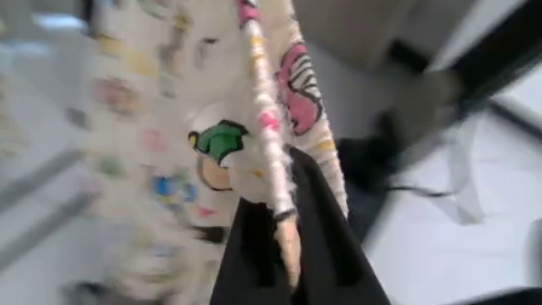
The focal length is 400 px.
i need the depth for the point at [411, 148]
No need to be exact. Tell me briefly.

The point at [411, 148] has a depth from the camera of 60 cm.

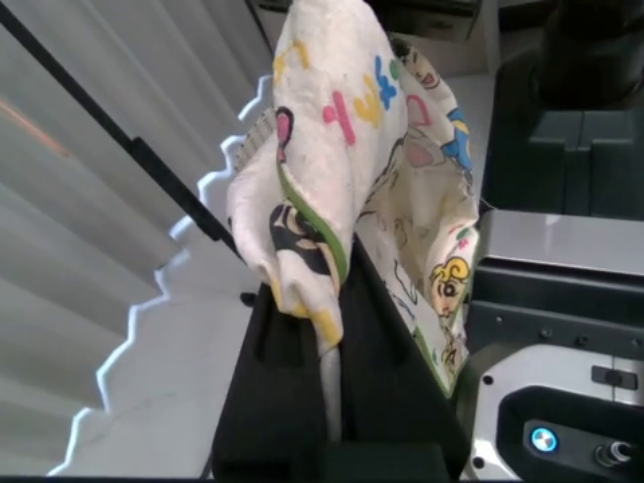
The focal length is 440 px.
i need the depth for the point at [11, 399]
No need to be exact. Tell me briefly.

The point at [11, 399] has a depth from the camera of 111 cm.

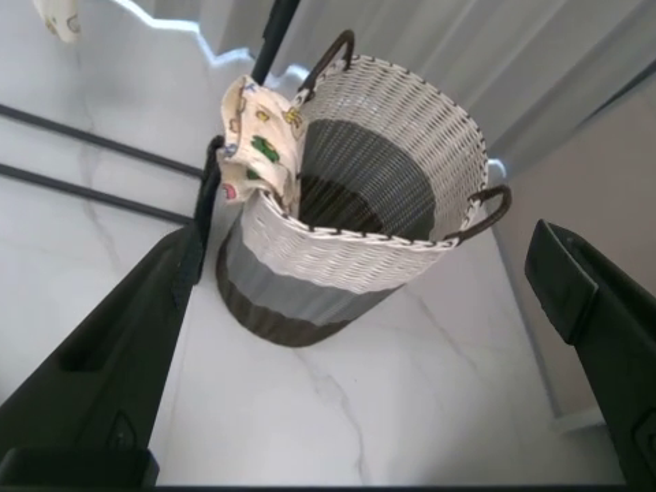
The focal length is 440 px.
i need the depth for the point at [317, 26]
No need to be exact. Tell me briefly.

The point at [317, 26] has a depth from the camera of 123 cm.

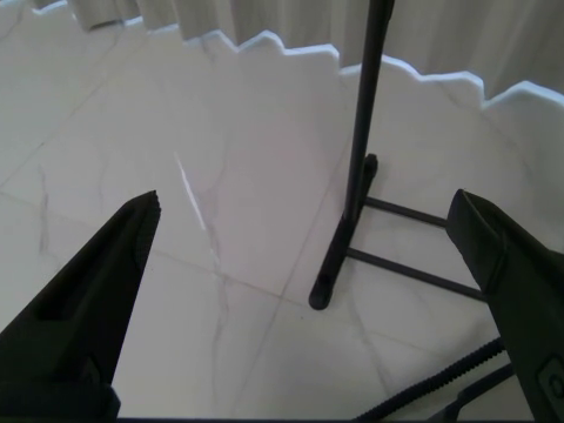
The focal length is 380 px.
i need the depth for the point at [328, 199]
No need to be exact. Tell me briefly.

The point at [328, 199] has a depth from the camera of 90 cm.

